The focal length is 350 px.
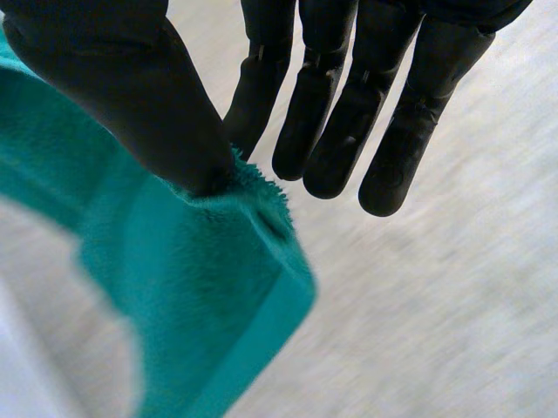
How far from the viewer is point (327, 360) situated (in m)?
0.507

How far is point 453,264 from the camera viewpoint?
530 mm

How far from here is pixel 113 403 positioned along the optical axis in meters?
0.520

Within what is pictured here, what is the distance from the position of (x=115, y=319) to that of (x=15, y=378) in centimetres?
18.2

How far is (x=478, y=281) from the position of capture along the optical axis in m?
0.518

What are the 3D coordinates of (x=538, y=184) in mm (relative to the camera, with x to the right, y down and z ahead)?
(427, -36, 552)

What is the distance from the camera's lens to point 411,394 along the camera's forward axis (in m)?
0.482

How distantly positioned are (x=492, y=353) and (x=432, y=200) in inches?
9.43

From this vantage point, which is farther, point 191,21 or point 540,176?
point 191,21

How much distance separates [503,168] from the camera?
1.858 feet

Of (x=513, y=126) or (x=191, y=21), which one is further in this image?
(x=191, y=21)

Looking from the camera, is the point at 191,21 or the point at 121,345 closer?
the point at 121,345

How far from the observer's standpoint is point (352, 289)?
21.03 inches

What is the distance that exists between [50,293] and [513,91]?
88.4 centimetres

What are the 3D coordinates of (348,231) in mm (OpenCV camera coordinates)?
(118, 41, 563)

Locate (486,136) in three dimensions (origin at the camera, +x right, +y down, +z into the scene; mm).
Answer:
(362, -121, 586)

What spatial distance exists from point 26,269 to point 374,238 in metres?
0.608

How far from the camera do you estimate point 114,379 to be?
531mm

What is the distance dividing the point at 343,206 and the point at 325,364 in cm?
24.7

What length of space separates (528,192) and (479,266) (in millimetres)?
153

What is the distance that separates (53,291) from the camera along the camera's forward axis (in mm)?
587
